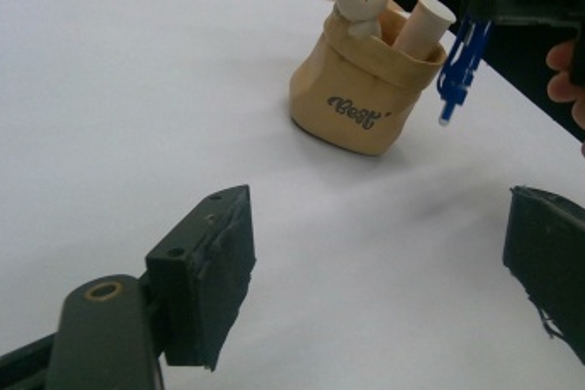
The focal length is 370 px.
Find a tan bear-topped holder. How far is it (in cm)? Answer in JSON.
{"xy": [357, 82], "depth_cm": 21.8}
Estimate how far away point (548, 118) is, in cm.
47.9
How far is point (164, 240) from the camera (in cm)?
6.8
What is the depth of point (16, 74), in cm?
19.0
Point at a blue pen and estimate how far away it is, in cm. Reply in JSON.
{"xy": [454, 79], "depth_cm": 18.4}
